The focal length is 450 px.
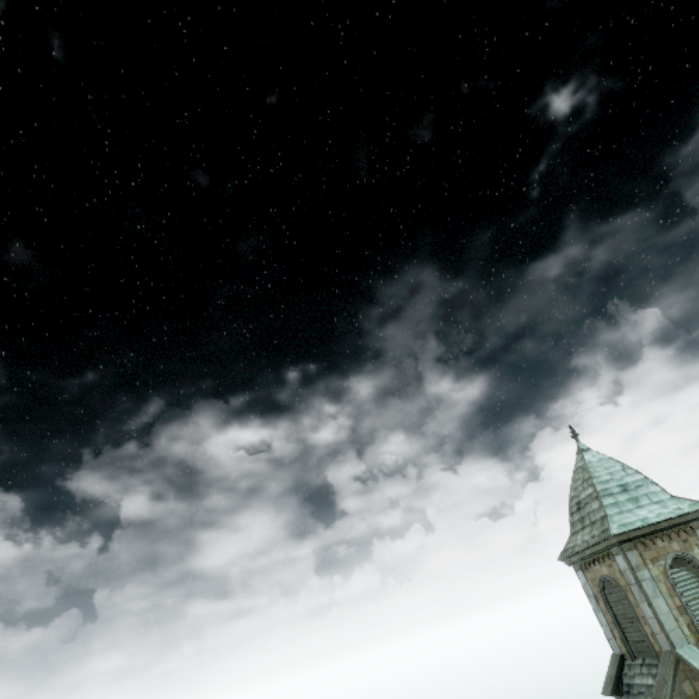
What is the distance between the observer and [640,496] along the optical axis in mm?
21410

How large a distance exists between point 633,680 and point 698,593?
5.16 m

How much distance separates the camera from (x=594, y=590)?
21.7 metres

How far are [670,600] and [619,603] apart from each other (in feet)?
8.45

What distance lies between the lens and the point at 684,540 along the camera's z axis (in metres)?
19.6

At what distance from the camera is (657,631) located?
17668 mm

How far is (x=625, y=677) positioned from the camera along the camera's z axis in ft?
63.8

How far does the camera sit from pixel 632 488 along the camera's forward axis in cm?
2183

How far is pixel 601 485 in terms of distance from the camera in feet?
72.4

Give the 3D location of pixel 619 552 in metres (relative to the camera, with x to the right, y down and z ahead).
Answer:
(12.98, 10.02, 19.45)

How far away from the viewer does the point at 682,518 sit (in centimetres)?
1997

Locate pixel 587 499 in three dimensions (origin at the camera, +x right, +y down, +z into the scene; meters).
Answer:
(13.09, 8.58, 22.59)

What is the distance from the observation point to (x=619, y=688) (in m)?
19.3

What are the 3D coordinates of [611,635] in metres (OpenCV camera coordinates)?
(13.63, 15.10, 20.78)
